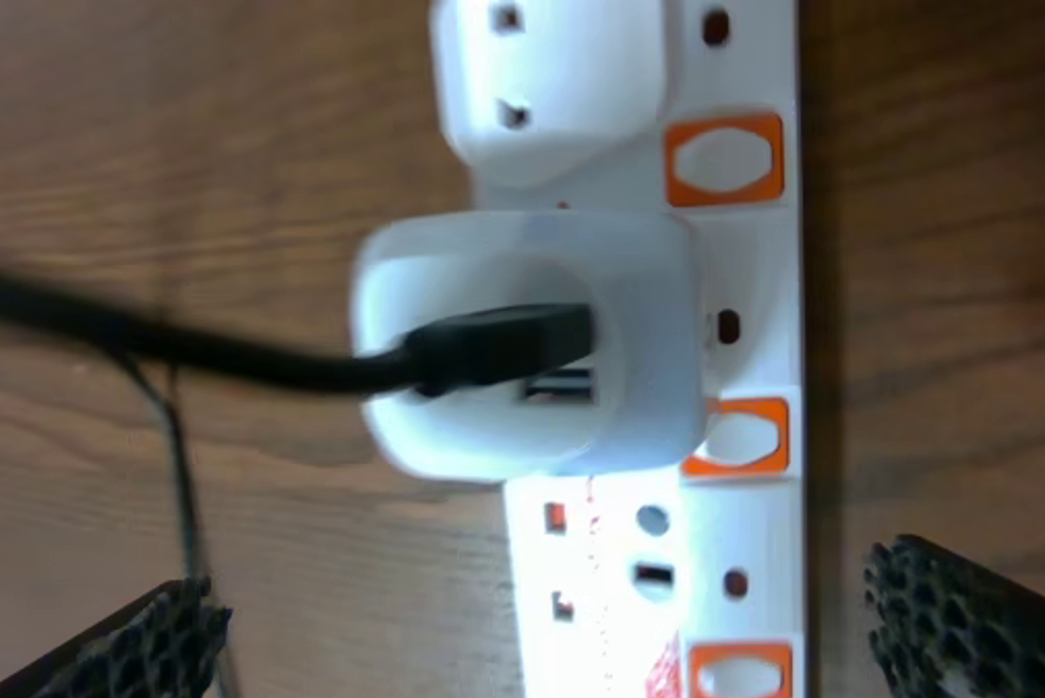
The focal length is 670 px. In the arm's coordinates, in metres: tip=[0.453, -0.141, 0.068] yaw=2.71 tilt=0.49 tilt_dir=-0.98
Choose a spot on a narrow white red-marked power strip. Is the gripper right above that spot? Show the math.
Narrow white red-marked power strip: at (659, 551)
Spot straight below the gripper: (625, 489)
Offset right in the image ≈ 0.007 m
Offset up in the image ≈ -0.013 m
Image right, in the arm's axes = (cos(yaw), sin(yaw)) = (cos(2.71), sin(2.71)) = (-0.908, 0.418)
Image up, in the arm's axes = (-sin(yaw), cos(yaw)) = (-0.418, -0.908)
Move = offset right × image right + offset up × image up = 0.007 × (-0.908, 0.418) + (-0.013) × (-0.418, -0.908) = (-0.001, 0.015) m
Target = tip + move = (0.453, -0.141) + (-0.001, 0.015) = (0.452, -0.126) m
Distance to move = √((-0.001)² + 0.015²) = 0.015 m
Lined up (within 0.02 m)? 0.015 < 0.02, so yes
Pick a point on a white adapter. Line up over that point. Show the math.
White adapter: at (609, 415)
Spot straight below the gripper: (625, 489)
Offset right in the image ≈ 0.006 m (measured parallel to the ground, though from here the point appears left of the landing spot)
Offset up in the image ≈ 0.025 m
Image right, in the arm's axes = (cos(yaw), sin(yaw)) = (cos(2.71), sin(2.71)) = (-0.908, 0.418)
Image up, in the arm's axes = (-sin(yaw), cos(yaw)) = (-0.418, -0.908)
Move = offset right × image right + offset up × image up = 0.006 × (-0.908, 0.418) + 0.025 × (-0.418, -0.908) = (-0.016, -0.020) m
Target = tip + move = (0.453, -0.141) + (-0.016, -0.020) = (0.437, -0.161) m
Distance to move = √((-0.016)² + (-0.020)²) = 0.026 m
Lined up before moving (within 0.02 m)? 0.026 ≥ 0.02, so no
